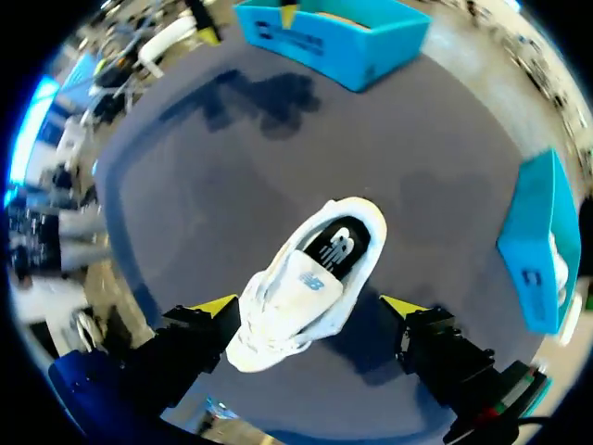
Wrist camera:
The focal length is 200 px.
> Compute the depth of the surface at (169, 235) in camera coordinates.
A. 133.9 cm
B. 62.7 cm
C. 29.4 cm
C. 29.4 cm
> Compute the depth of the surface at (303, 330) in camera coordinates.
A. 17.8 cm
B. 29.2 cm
A. 17.8 cm
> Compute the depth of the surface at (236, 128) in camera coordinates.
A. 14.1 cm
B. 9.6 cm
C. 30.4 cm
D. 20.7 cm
C. 30.4 cm
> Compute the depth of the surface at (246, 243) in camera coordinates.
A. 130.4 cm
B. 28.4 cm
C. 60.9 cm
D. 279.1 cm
B. 28.4 cm
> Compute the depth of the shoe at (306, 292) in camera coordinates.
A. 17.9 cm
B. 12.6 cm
A. 17.9 cm
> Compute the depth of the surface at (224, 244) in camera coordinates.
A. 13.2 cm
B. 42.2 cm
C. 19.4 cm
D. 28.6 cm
D. 28.6 cm
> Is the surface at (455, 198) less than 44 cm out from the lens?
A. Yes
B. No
A. Yes
